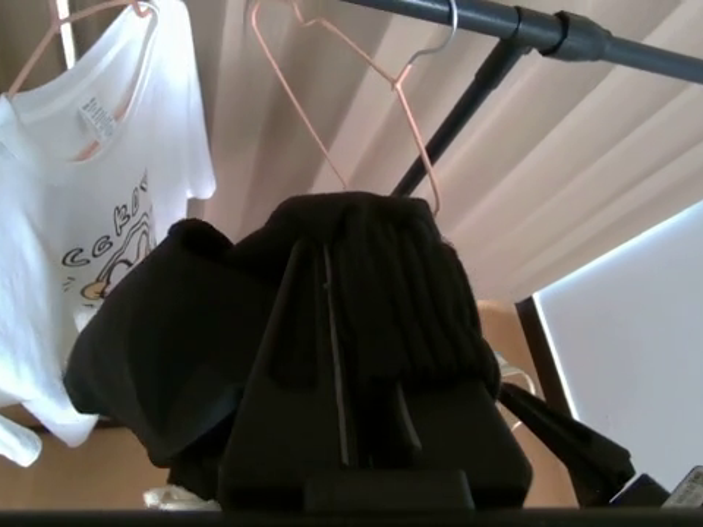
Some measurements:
sensor-to-point at x=501, y=59 distance: 42.2 cm
distant one of the point at x=78, y=95, the point at x=592, y=292: the point at x=592, y=292
the point at x=41, y=340 z distance from camera: 41.9 cm
the point at x=100, y=148 depth: 46.2 cm
the point at x=422, y=69 camera distance: 79.3 cm
viewer distance to the point at x=227, y=63: 66.4 cm
